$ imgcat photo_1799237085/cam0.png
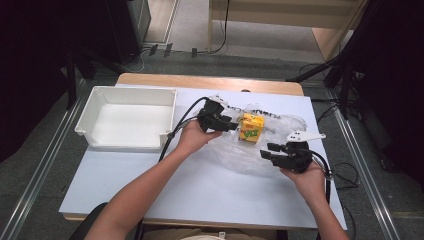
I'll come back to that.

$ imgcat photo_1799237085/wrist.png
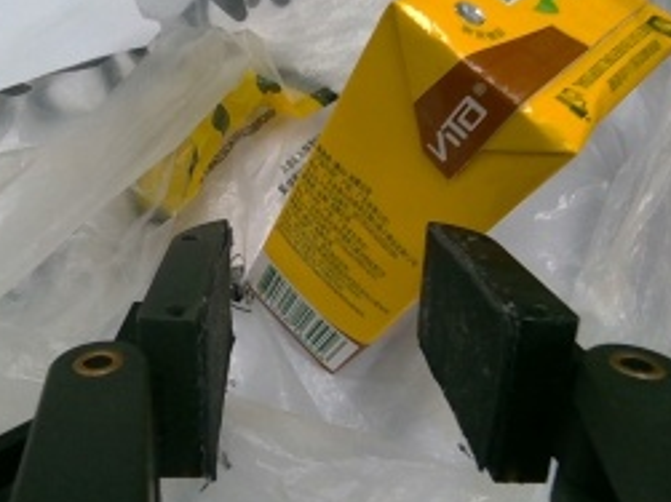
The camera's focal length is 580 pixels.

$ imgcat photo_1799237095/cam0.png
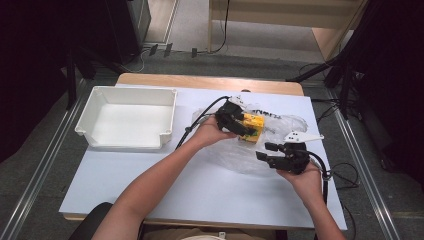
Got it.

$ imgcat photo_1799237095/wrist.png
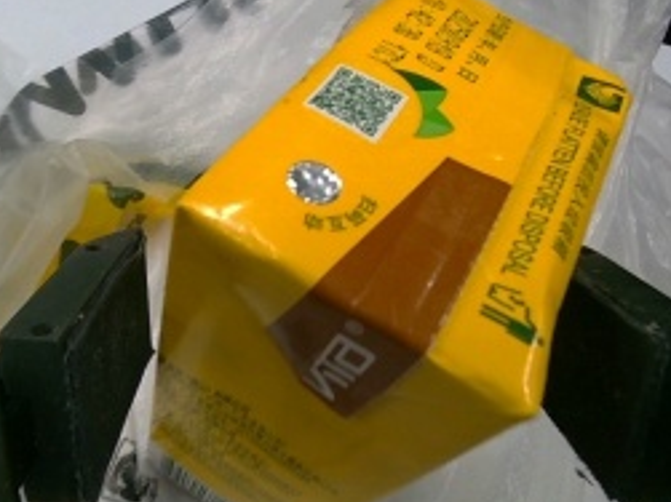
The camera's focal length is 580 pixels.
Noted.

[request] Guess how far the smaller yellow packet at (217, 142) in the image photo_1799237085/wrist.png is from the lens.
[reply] The camera is 0.186 m from the smaller yellow packet at (217, 142) in the image photo_1799237085/wrist.png.
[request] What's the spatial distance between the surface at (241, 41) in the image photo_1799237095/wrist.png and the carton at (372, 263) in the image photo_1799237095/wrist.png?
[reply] My estimate is 0.152 m.
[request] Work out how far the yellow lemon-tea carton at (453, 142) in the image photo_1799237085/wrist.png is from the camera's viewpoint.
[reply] Its depth is about 0.108 m.
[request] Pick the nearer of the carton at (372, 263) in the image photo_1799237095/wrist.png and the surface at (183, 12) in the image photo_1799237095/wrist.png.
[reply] The carton at (372, 263) in the image photo_1799237095/wrist.png is the nearer one.
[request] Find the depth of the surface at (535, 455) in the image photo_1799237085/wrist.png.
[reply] I'd say 0.079 m.
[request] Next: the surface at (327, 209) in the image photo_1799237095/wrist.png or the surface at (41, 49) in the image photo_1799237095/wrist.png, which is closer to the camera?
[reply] The surface at (327, 209) in the image photo_1799237095/wrist.png is in front.
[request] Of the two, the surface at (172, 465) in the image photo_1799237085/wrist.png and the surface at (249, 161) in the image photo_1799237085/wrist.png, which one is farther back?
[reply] The surface at (249, 161) in the image photo_1799237085/wrist.png is further away.
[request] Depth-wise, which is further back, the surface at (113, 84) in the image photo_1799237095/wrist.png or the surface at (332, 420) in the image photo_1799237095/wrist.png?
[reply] It's the surface at (113, 84) in the image photo_1799237095/wrist.png.
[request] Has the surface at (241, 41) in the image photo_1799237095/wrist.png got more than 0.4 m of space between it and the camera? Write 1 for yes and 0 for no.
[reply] 0
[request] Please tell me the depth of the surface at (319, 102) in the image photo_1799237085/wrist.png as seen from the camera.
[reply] I'd say 0.224 m.
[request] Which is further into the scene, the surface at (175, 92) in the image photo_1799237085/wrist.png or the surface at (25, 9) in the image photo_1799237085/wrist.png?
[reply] The farther one is the surface at (25, 9) in the image photo_1799237085/wrist.png.
